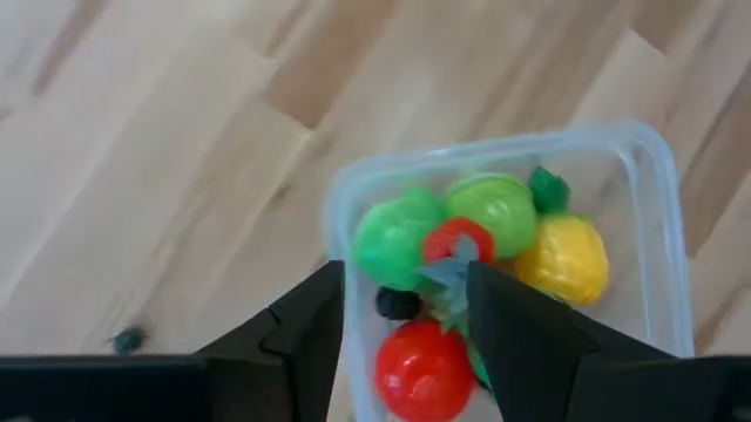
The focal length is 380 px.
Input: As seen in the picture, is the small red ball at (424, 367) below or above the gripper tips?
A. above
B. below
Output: B.
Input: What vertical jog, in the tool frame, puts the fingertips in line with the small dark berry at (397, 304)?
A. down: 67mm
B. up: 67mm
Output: A.
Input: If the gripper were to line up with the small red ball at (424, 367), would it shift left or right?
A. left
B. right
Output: B.
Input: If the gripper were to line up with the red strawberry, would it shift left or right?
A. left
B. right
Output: B.
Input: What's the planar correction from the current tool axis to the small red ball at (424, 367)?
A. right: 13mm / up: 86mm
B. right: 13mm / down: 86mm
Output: B.
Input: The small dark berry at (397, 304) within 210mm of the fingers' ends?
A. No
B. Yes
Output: B.
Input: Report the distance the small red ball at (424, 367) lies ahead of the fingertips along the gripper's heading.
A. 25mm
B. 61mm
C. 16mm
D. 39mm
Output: B.
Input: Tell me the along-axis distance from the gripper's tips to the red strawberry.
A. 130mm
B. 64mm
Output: B.
